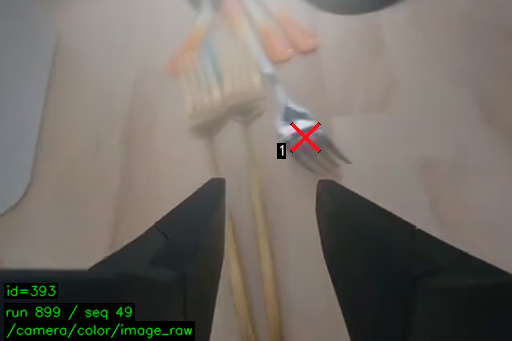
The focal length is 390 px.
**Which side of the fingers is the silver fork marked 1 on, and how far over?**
2.9 centimeters right

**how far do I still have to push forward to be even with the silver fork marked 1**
13.3 centimeters

